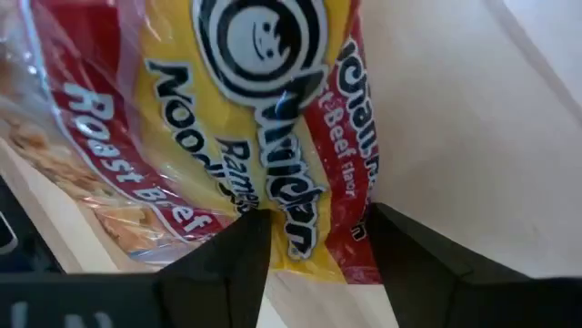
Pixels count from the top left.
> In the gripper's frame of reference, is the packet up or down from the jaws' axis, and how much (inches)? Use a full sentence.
Relative to where the jaws point in the wrist view, the packet is 1.7 in up.
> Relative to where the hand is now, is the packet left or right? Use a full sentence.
Horizontally, the packet is offset from the gripper to the left.
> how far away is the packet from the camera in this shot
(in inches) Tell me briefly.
The scene depth at the packet is 2.8 in.
